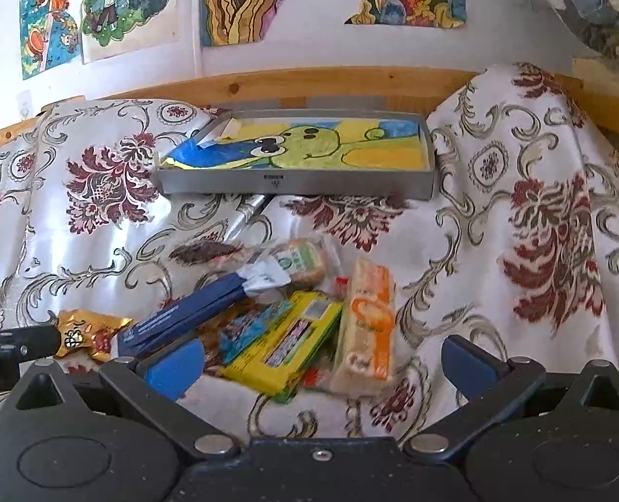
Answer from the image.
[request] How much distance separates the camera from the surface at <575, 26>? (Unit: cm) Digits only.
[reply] 37.8
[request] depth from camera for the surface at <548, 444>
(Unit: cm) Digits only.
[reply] 4.8
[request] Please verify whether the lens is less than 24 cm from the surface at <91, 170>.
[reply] No
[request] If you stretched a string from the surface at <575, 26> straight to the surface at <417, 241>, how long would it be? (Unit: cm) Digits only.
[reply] 45.7
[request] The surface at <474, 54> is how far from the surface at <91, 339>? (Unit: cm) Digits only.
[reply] 77.4
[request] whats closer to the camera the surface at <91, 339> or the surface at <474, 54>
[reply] surface at <91, 339>
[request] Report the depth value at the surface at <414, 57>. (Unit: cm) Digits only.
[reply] 62.3
